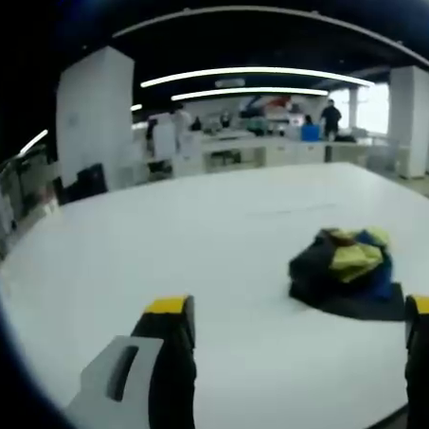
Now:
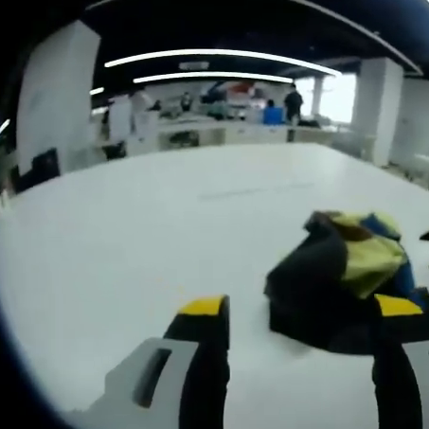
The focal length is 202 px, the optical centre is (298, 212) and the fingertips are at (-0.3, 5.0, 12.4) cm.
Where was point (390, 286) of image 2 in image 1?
[369, 277]
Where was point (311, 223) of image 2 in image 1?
[317, 236]
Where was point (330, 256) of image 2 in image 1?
[322, 254]
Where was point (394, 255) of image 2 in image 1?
[369, 256]
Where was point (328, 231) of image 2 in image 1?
[323, 240]
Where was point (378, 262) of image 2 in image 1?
[354, 260]
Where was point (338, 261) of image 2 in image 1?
[326, 258]
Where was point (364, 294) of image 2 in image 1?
[346, 279]
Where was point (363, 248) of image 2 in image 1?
[346, 251]
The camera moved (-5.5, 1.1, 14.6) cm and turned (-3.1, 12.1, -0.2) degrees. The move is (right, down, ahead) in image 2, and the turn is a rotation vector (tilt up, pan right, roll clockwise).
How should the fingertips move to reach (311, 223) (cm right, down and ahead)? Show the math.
In image 1: (317, 236)
Lens distortion: small
Without the rotation = (317, 236) rotated by (3.1, -12.1, 0.2) degrees = (274, 225)
Shift in x = 274 - 311 = -37 px
Pixels from centre = 274 - 298 = -24 px
Depth = (focal length * move right - pixels from centre * move ahead) / shift = (202 * (-5.5) - (-24) * 14.6) / (-37) = (-1111 - (-350.4)) / (-37) = -760.6 / (-37) = 20.6 cm
Right of the camera = (x - centre x) * depth / focal length = (311 - 298) * 20.6 / 202 = 1.3 cm
Down from the camera = (y - centre y) * depth / focal length = (223 - 212) * 20.6 / 202 = 1.1 cm
Offset = (right, down, depth) - fingertips = (1.3, 1.1, 20.6) - (-0.3, 5.0, 12.4) = (1.6, -3.9, 8.2) cm
Would the fingertips close on that exact spot? no
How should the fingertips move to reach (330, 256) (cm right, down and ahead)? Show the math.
In image 1: (322, 254)
Lens distortion: small
Without the rotation = (322, 254) rotated by (3.1, -12.1, 0.2) degrees = (279, 243)
Shift in x = 279 - 330 = -51 px
Pixels from centre = 279 - 298 = -19 px
Depth = (focal length * move right - pixels from centre * move ahead) / shift = (202 * (-5.5) - (-19) * 14.6) / (-51) = (-1111 - (-277.4)) / (-51) = -833.6 / (-51) = 16.3 cm
Right of the camera = (x - centre x) * depth / focal length = (330 - 298) * 16.3 / 202 = 2.6 cm
Down from the camera = (y - centre y) * depth / focal length = (256 - 212) * 16.3 / 202 = 3.6 cm
Offset = (right, down, depth) - fingertips = (2.6, 3.6, 16.3) - (-0.3, 5.0, 12.4) = (2.9, -1.4, 3.9) cm
Would the fingertips close on that exact spot? no
